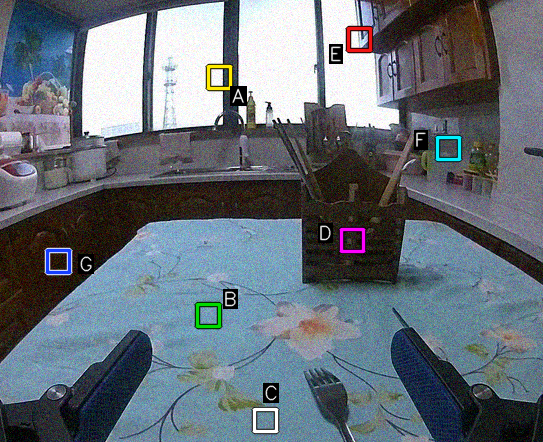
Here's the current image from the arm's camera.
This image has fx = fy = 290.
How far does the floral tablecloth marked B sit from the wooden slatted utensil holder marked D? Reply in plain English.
Straight line: 20.8 centimetres.

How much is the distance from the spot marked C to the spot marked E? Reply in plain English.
About 223.8 centimetres.

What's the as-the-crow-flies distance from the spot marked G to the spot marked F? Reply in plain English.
The distance is about 211.0 centimetres.

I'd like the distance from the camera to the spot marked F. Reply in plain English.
147.4 centimetres from the camera.

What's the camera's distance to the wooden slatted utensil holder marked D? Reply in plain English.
I'd say 37.9 centimetres.

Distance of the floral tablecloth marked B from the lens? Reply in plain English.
Its depth is about 31.4 centimetres.

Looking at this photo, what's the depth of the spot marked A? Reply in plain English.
It's roughly 194.9 centimetres from the lens.

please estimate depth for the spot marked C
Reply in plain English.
I'd say 17.4 centimetres.

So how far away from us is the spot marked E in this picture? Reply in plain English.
About 174.3 centimetres.

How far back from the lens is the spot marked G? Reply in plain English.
Depth: 99.1 centimetres.

